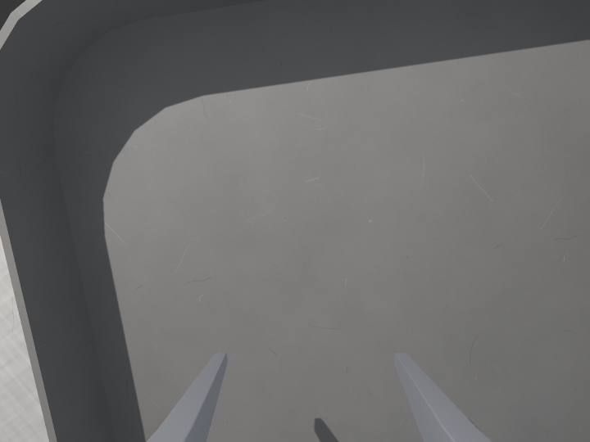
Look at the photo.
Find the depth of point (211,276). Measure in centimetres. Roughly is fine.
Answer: roughly 16cm
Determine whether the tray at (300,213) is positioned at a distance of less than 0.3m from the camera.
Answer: yep
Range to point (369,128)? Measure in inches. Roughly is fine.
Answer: roughly 6in
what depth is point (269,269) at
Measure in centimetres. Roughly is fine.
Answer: roughly 16cm
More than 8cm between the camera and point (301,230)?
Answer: yep
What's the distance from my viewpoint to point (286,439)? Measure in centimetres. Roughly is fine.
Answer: roughly 17cm
